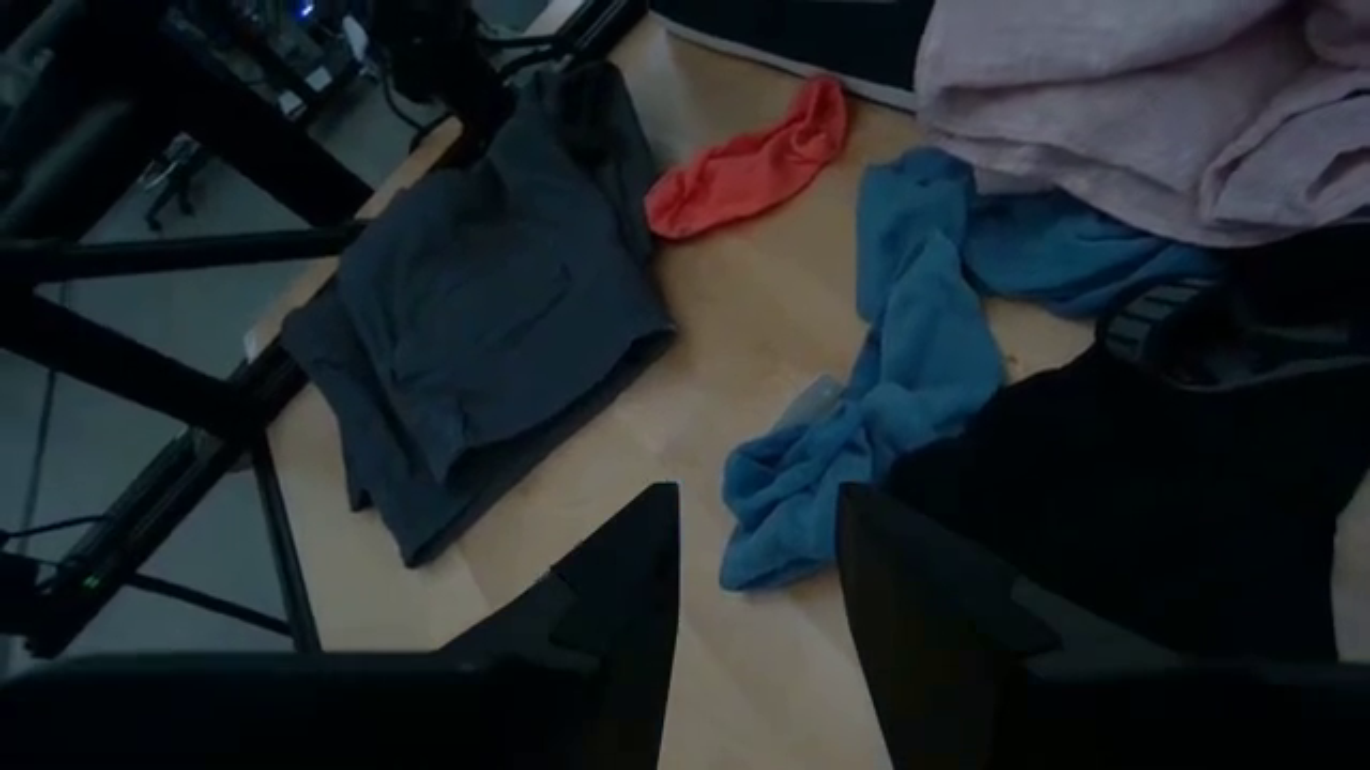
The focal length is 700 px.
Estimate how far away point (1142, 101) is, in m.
0.261
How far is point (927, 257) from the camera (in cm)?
31.7
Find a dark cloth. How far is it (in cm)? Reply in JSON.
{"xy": [486, 324], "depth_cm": 47.4}
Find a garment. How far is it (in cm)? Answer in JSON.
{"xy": [1039, 249], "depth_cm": 30.4}
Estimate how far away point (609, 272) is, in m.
0.436
